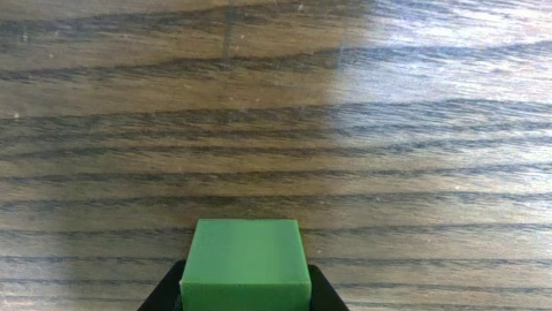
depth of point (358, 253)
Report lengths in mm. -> Roughly 103 millimetres.
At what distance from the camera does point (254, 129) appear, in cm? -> Roughly 9.0 centimetres.
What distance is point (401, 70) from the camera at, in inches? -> Roughly 3.5 inches.
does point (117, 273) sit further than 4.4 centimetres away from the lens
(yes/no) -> Yes.
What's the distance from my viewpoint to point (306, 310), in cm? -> Roughly 7.5 centimetres.
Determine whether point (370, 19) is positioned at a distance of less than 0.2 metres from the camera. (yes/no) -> Yes.
